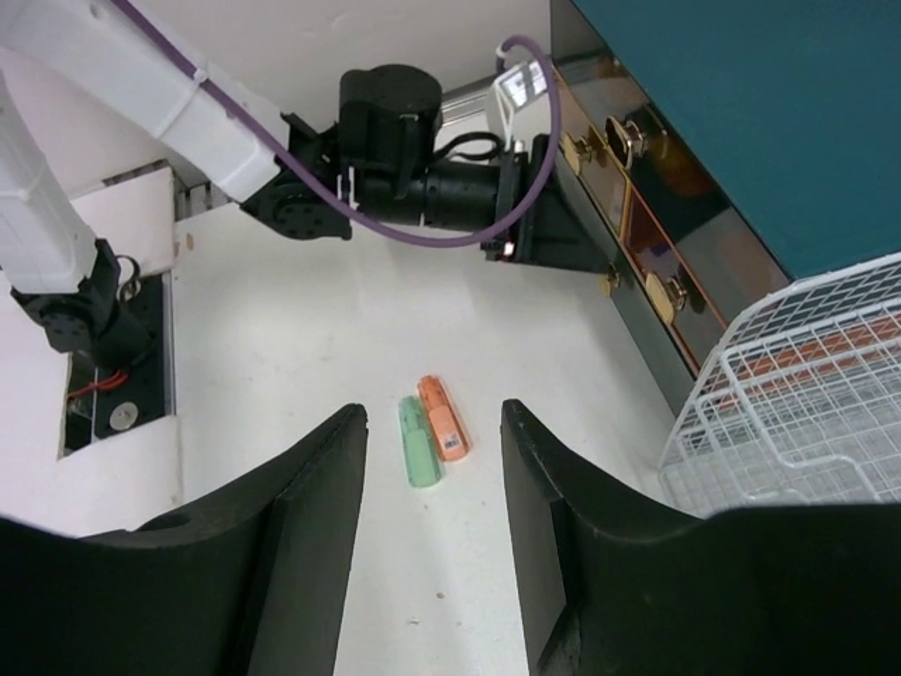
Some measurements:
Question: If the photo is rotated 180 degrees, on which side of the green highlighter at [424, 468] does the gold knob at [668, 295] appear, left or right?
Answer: Left.

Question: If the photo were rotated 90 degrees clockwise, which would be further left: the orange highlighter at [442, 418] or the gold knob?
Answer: The orange highlighter.

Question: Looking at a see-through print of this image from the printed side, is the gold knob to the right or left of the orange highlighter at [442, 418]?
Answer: Right.

